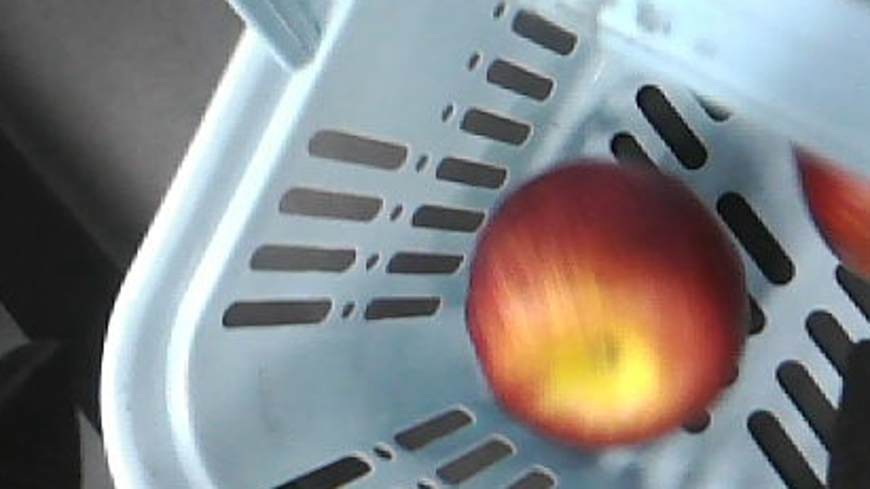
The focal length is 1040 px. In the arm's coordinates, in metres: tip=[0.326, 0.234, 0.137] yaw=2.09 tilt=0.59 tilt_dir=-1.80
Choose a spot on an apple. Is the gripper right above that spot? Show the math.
Apple: pixel (608, 284)
Spot straight below the gripper: (757, 292)
Gap right in the image ≈ -0.032 m
Gap up in the image ≈ 0.002 m
Image right, in the arm's axes = (cos(yaw), sin(yaw)) = (cos(2.09), sin(2.09)) = (-0.496, 0.868)
Image up, in the arm's axes = (-sin(yaw), cos(yaw)) = (-0.868, -0.496)
Move = gap right · image right + gap up · image up = -0.032 · (-0.496, 0.868) + 0.002 · (-0.868, -0.496) = (0.014, -0.029) m
Target = tip + move = (0.326, 0.234) + (0.014, -0.029) = (0.340, 0.205) m
Distance to move = √(0.014² + (-0.029)²) = 0.032 m
Lined up (within 0.02 m)? 0.032 ≥ 0.02, so no
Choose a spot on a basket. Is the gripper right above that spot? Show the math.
Basket: pixel (324, 475)
Spot straight below the gripper: (757, 292)
Gap right in the image ≈ -0.102 m
Gap up in the image ≈ -0.051 m
Image right, in the arm's axes = (cos(yaw), sin(yaw)) = (cos(2.09), sin(2.09)) = (-0.496, 0.868)
Image up, in the arm's axes = (-sin(yaw), cos(yaw)) = (-0.868, -0.496)
Move = gap right · image right + gap up · image up = -0.102 · (-0.496, 0.868) + (-0.051) · (-0.868, -0.496) = (0.095, -0.063) m
Target = tip + move = (0.326, 0.234) + (0.095, -0.063) = (0.421, 0.171) m
Distance to move = √(0.095² + (-0.063)²) = 0.114 m
Lined up (within 0.02 m)? 0.114 ≥ 0.02, so no
